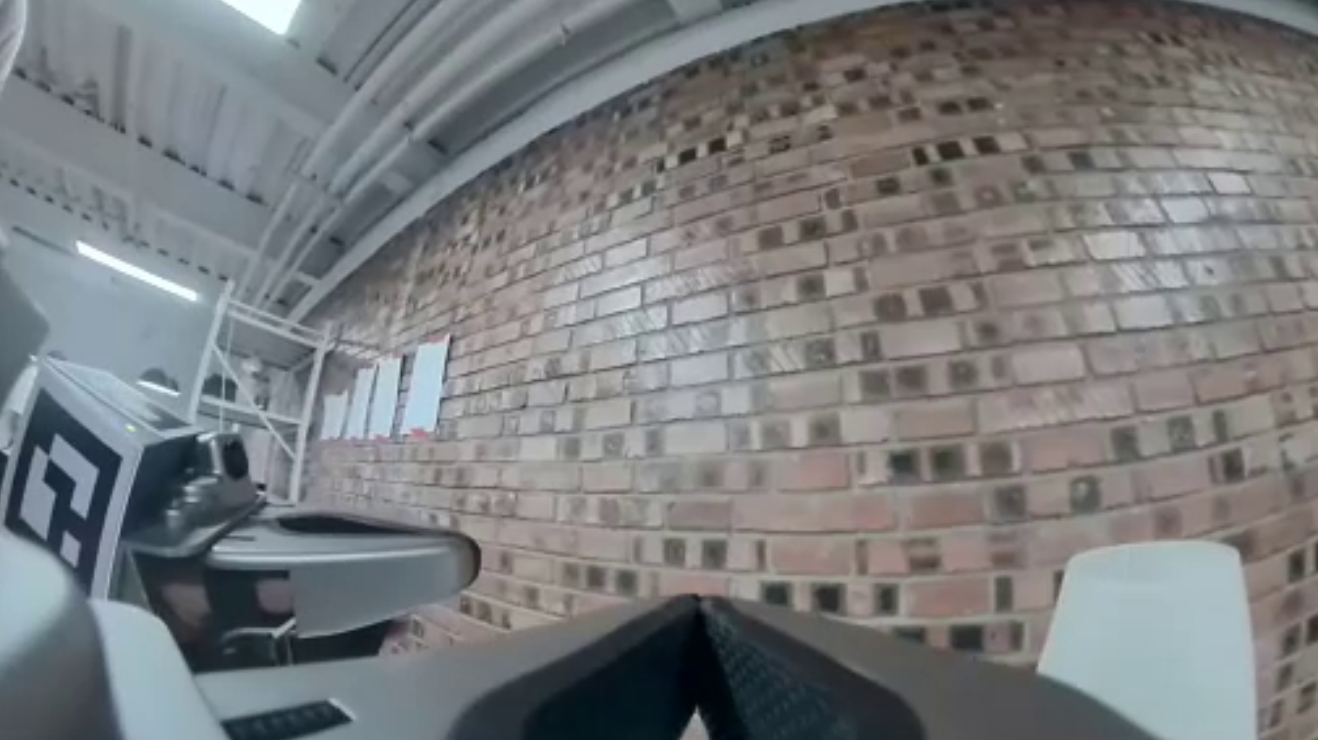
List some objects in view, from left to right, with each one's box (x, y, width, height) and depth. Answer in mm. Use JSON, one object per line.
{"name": "white paper sheet", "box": [319, 392, 29, 47], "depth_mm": 1392}
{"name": "white paper sheet", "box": [345, 366, 29, 73], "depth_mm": 1237}
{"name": "white paper sheet", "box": [366, 358, 37, 81], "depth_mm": 1130}
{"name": "white paper sheet", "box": [400, 335, 50, 102], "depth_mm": 1017}

